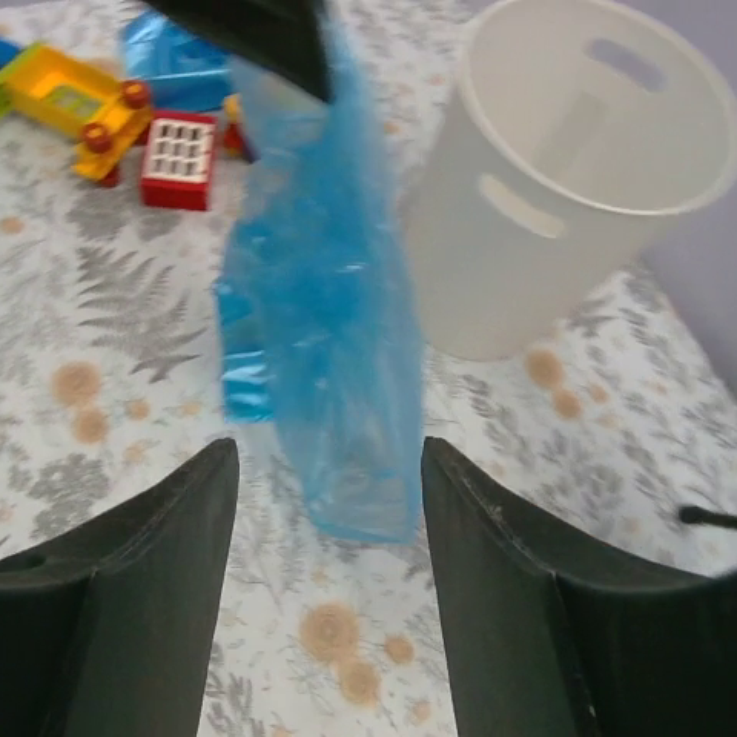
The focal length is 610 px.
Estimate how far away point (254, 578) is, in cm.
46.6
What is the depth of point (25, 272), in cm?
53.8
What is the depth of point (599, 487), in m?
0.542
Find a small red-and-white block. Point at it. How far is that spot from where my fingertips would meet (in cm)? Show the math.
Where the fingertips would meet: at (329, 453), depth ~ 14.9 cm
Small red-and-white block: at (178, 154), depth ~ 57.5 cm
Forward = object depth - fingertip depth = 57.5 - 14.9 = 42.6 cm
Right of the fingertips ~ -14.8 cm
Down from the fingertips ~ -23.1 cm
Straight-line distance = sqrt(forward**2 + right**2 + down**2) = sqrt(42.6**2 + (-14.8)**2 + (-23.1)**2) = 50.7 cm
